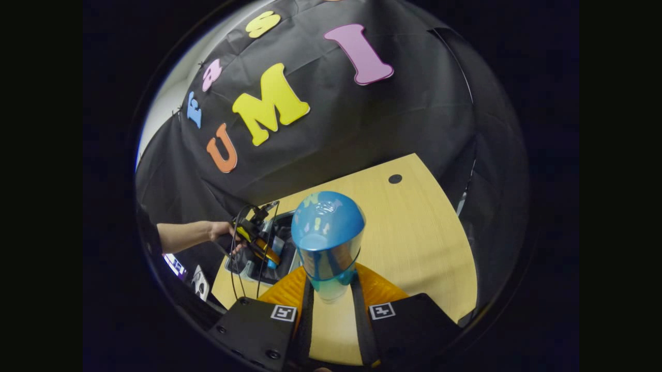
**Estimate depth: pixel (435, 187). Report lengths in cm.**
50.8 centimeters

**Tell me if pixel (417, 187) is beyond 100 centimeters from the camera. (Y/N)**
N

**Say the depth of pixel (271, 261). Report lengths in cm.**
54.5 centimeters

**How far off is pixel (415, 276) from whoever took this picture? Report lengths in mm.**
337 millimeters

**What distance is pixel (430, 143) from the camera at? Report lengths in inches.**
25.6 inches

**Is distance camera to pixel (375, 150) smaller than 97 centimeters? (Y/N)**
Y

